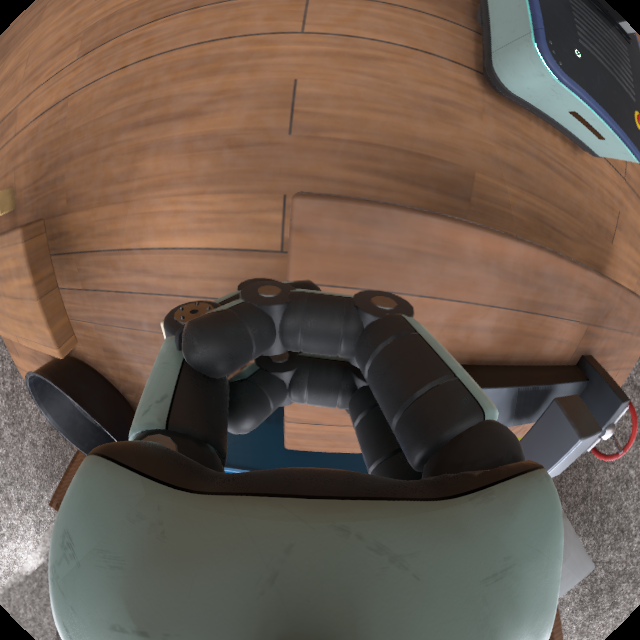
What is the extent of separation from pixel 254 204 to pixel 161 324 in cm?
44.7

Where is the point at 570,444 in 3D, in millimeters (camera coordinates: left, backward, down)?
(-395, -234, 196)

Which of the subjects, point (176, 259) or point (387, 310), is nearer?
point (387, 310)

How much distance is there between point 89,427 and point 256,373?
1834mm

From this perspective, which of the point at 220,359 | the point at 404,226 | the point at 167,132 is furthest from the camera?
the point at 167,132

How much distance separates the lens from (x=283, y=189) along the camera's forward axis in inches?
20.57

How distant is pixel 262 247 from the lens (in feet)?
1.946

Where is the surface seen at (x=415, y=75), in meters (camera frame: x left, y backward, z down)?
(-0.214, -0.364, -0.548)

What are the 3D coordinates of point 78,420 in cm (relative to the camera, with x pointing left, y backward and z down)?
(150.1, -101.3, 62.5)

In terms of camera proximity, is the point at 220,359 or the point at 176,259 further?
the point at 176,259

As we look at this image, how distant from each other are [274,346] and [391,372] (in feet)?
0.145

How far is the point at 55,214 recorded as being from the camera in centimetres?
49.7

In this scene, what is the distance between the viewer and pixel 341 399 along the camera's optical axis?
0.336ft

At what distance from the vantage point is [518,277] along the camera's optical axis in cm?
30.1

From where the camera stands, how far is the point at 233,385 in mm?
91

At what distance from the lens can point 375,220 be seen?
0.905 feet

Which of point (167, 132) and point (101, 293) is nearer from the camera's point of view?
point (167, 132)

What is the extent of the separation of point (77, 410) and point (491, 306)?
198.8cm

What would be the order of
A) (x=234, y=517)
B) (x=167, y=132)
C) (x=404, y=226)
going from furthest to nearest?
(x=167, y=132) → (x=404, y=226) → (x=234, y=517)

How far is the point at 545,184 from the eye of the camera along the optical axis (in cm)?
45.5

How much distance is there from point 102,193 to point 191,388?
0.823 metres

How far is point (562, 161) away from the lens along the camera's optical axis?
0.405 m

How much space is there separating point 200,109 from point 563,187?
3.291ft
